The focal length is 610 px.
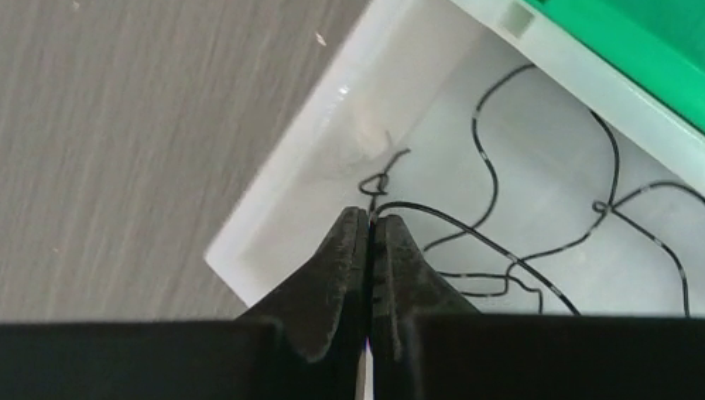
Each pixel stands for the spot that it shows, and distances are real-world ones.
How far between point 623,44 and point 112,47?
255mm

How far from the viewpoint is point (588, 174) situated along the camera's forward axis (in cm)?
21.4

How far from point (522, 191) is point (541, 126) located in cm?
2.5

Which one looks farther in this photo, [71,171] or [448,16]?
[71,171]

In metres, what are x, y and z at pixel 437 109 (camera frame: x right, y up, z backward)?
(0.033, 0.035, -0.234)

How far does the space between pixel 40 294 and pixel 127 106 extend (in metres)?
0.13

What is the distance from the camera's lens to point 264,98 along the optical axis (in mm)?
271

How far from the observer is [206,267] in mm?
302

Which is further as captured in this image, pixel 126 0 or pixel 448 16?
pixel 126 0

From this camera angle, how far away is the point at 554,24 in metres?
0.14

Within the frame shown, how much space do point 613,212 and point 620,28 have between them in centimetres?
9.6

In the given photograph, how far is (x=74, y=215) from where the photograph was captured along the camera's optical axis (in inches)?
13.31

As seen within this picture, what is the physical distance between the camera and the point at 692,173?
132mm

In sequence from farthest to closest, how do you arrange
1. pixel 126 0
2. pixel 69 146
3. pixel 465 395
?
1. pixel 69 146
2. pixel 126 0
3. pixel 465 395

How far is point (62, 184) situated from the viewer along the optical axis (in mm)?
338

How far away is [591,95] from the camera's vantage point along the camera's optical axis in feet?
0.45

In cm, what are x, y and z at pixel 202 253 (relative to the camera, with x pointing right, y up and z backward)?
(-7.2, -2.5, -30.2)

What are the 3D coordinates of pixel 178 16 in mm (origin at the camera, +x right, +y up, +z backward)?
(-82, 87, -285)

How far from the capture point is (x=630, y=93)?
0.442ft

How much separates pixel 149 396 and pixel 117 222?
0.31 metres

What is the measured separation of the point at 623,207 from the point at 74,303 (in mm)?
290

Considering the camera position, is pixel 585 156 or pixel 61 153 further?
pixel 61 153

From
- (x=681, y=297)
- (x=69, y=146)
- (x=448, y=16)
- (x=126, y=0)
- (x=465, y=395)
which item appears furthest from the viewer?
(x=69, y=146)
